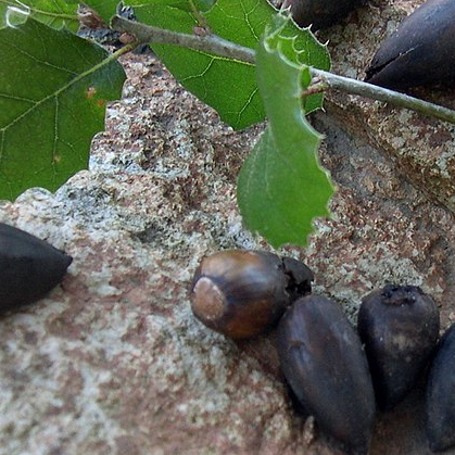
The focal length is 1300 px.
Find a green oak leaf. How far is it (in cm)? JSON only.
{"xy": [283, 155], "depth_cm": 20.6}
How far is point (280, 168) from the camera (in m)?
0.21
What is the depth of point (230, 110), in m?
0.25
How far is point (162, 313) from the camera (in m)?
0.22
